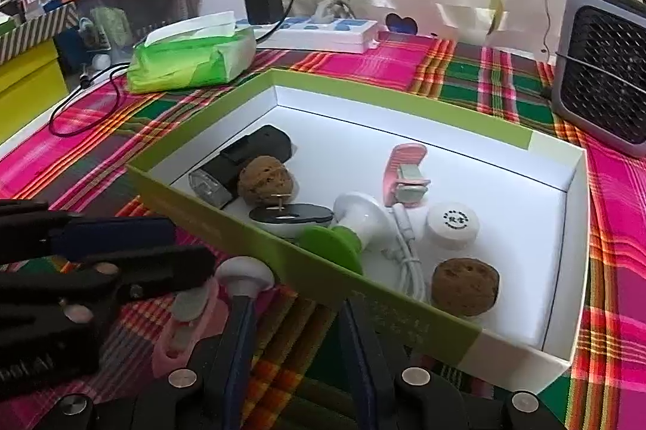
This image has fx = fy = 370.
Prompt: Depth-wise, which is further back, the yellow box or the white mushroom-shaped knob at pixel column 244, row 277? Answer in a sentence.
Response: The yellow box is the farther one.

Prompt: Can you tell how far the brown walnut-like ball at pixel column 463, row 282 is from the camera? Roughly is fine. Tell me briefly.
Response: Close to 134 millimeters.

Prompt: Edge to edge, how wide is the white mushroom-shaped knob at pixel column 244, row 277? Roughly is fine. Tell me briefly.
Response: About 20 millimeters.

